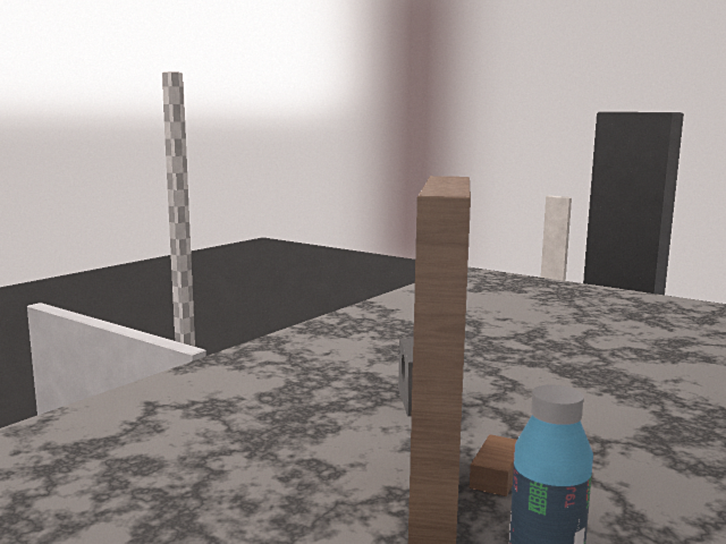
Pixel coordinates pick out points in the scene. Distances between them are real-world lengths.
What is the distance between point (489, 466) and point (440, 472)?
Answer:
9.7 centimeters
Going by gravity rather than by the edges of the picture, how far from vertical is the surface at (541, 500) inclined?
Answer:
0 degrees
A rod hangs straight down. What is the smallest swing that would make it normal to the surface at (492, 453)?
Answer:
0 degrees
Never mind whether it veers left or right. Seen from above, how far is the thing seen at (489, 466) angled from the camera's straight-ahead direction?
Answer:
24 degrees
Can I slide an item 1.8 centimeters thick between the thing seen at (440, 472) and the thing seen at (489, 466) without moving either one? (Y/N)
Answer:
N
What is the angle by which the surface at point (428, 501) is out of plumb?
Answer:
0 degrees
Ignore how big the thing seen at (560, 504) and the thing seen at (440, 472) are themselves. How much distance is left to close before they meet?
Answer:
3.4 centimeters
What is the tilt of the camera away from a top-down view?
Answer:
77 degrees
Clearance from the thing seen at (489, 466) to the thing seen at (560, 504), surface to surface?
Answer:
6.3 centimeters
